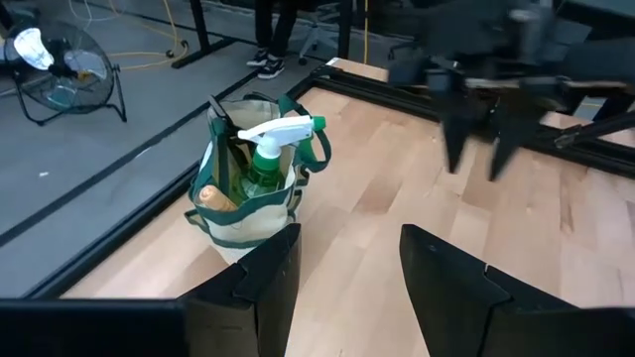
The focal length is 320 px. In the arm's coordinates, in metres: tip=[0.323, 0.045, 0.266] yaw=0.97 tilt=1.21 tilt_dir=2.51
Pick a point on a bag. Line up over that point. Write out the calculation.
Bag: pixel (239, 228)
Where the gripper would land: below the picture
Offset right in the picture: about -0.079 m
Offset up in the picture: about 0.139 m
Picture right, in the arm's axes = (cos(yaw), sin(yaw)) = (cos(0.97), sin(0.97)) = (0.565, 0.825)
Picture up, in the arm's axes = (-sin(yaw), cos(yaw)) = (-0.825, 0.565)
Move = offset right * picture right + offset up * picture up = -0.079 * (0.565, 0.825) + 0.139 * (-0.825, 0.565) = (-0.159, 0.013) m
Goal = tip + move = (0.323, 0.045) + (-0.159, 0.013) = (0.164, 0.058) m
Length of the move = sqrt((-0.159)^2 + 0.013^2) = 0.160 m
Lined up before moving (within 0.02 m)? 0.160 >= 0.02, so no
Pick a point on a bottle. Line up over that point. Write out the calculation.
Bottle: pixel (259, 179)
Where the gripper would land: below the picture
Offset right in the picture: about -0.070 m
Offset up in the picture: about 0.214 m
Picture right, in the arm's axes = (cos(yaw), sin(yaw)) = (cos(0.97), sin(0.97)) = (0.565, 0.825)
Picture up, in the arm's axes = (-sin(yaw), cos(yaw)) = (-0.825, 0.565)
Move = offset right * picture right + offset up * picture up = -0.070 * (0.565, 0.825) + 0.214 * (-0.825, 0.565) = (-0.216, 0.063) m
Goal = tip + move = (0.323, 0.045) + (-0.216, 0.063) = (0.107, 0.108) m
Length of the move = sqrt((-0.216)^2 + 0.063^2) = 0.225 m
Lined up before moving (within 0.02 m)? 0.225 >= 0.02, so no
